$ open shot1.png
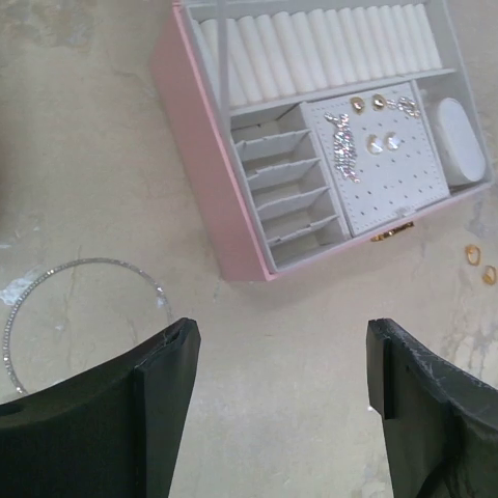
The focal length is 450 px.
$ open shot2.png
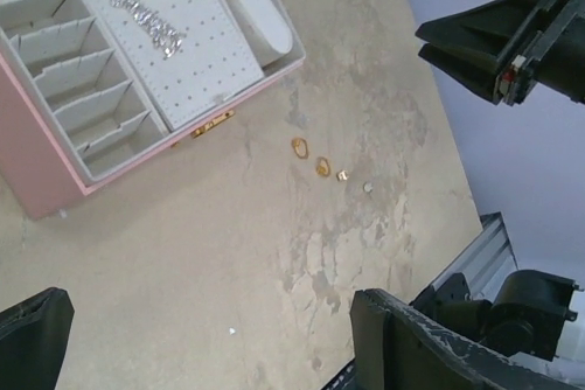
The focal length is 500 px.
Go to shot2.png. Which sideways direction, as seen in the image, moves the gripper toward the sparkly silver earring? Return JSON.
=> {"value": "left"}
